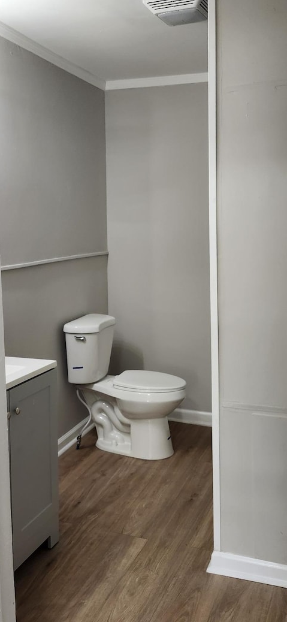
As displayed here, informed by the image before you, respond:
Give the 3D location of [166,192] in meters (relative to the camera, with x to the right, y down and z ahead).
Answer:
(0.16, -0.80, 3.92)

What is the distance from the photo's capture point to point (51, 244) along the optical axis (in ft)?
10.8

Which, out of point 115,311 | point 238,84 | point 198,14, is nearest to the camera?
point 238,84

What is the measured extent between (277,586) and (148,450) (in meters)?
1.31

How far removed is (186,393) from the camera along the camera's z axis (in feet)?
13.3

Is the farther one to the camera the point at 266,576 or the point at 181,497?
the point at 181,497

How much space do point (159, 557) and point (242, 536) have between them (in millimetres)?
374

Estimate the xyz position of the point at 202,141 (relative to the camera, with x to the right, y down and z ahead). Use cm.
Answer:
(39, -111, 378)

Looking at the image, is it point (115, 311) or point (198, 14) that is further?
point (115, 311)

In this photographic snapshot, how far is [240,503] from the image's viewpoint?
2.29 meters

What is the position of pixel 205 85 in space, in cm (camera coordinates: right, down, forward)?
(39, -144, 370)

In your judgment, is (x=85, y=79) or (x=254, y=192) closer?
(x=254, y=192)

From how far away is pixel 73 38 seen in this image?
9.66 ft

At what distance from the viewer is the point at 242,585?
2.27 meters

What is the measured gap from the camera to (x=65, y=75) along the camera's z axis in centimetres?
338

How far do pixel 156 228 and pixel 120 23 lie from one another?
4.89 ft

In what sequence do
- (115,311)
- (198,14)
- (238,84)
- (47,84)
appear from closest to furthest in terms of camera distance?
(238,84) → (198,14) → (47,84) → (115,311)

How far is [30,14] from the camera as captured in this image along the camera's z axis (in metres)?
2.56

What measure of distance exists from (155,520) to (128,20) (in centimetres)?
235

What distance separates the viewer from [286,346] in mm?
2150

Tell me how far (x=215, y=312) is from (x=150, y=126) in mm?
2091

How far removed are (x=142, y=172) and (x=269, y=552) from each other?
2569 mm

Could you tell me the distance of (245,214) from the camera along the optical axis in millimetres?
2154
